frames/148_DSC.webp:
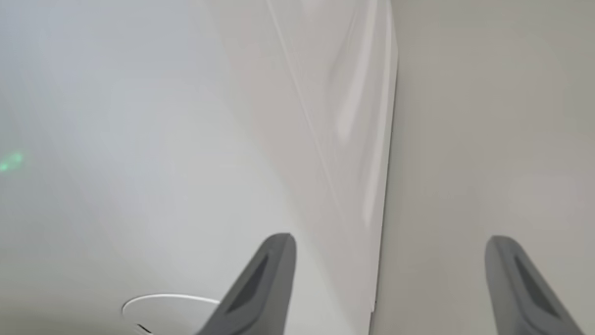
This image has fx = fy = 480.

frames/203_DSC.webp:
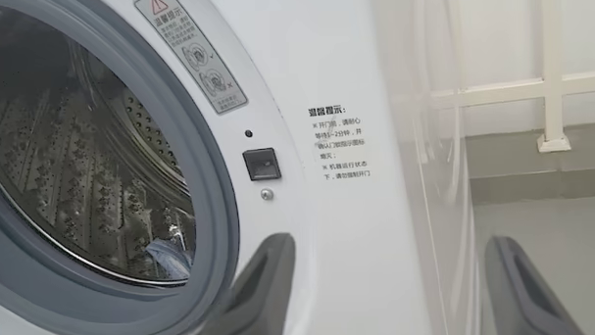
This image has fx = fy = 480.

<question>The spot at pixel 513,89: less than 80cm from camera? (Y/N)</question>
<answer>N</answer>
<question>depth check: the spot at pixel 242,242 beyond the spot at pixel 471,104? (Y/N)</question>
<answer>N</answer>
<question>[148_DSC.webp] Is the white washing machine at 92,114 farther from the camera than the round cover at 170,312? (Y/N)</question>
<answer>N</answer>
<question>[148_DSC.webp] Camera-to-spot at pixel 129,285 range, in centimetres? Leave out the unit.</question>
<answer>31.7</answer>
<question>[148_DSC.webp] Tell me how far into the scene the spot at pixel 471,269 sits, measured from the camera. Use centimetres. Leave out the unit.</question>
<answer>41.9</answer>
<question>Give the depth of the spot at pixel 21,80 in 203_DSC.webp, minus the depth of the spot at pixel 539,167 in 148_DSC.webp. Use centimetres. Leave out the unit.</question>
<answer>17.8</answer>
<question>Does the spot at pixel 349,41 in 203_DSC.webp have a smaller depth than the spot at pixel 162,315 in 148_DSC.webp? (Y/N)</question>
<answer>Y</answer>
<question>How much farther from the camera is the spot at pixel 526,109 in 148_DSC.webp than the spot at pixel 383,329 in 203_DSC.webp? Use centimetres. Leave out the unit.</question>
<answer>22.3</answer>
